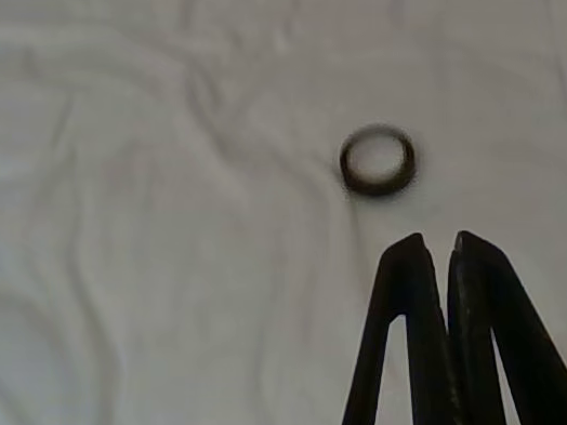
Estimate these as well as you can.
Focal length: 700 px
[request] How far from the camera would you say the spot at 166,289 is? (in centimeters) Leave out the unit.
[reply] 47.7
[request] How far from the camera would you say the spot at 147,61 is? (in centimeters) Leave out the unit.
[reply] 63.8
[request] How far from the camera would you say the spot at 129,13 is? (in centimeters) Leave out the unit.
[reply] 68.7
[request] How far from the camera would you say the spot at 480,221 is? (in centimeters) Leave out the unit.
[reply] 46.7
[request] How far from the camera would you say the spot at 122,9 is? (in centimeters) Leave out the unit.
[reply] 69.3
